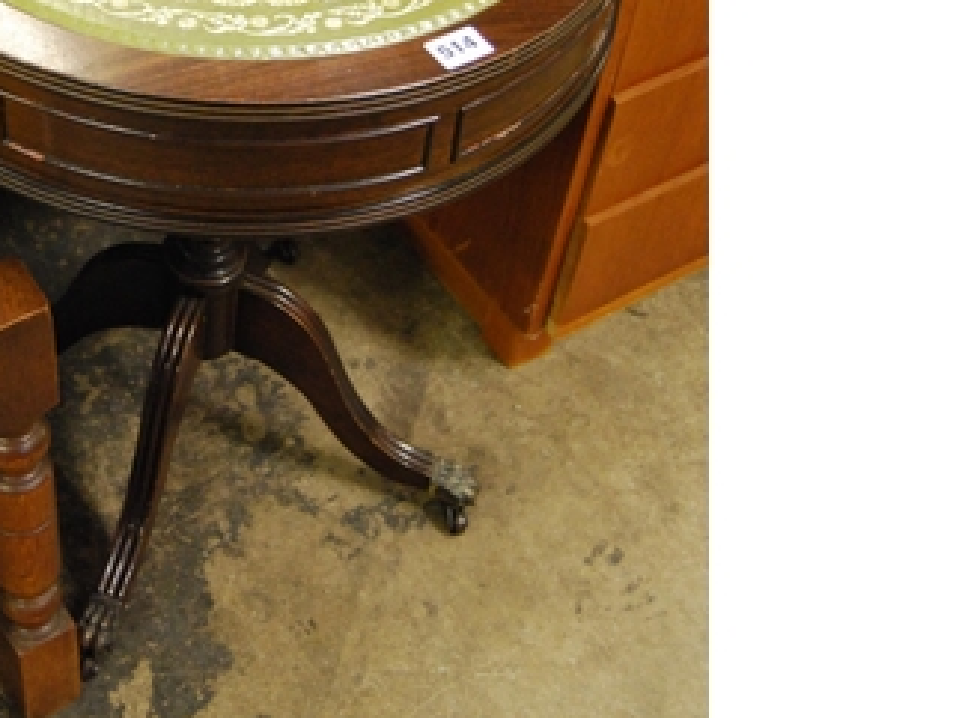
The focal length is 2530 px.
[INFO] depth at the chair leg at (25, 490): 1748 mm
